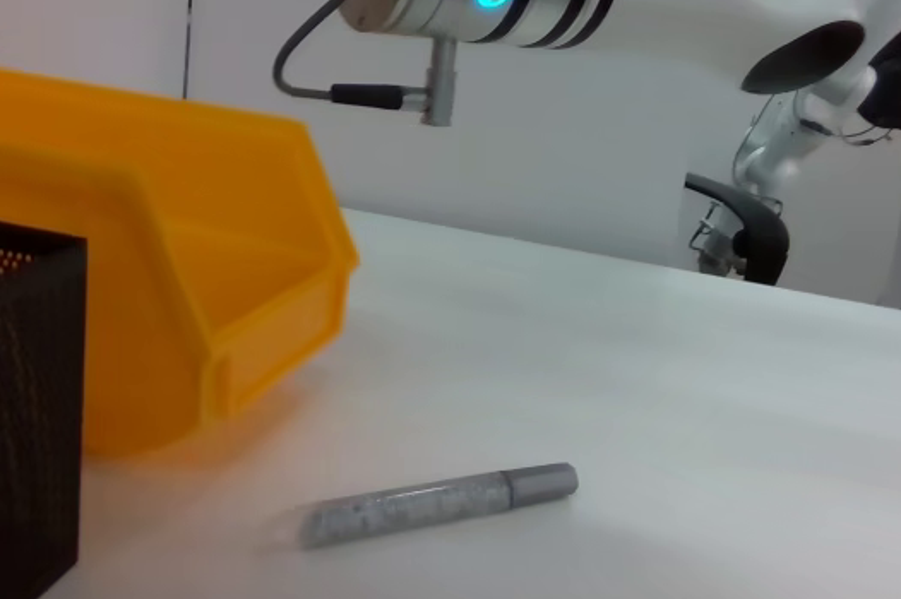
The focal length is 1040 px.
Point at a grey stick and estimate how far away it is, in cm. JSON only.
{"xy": [435, 505], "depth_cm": 38.0}
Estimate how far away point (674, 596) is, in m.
0.357
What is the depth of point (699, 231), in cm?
215.7
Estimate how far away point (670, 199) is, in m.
0.784
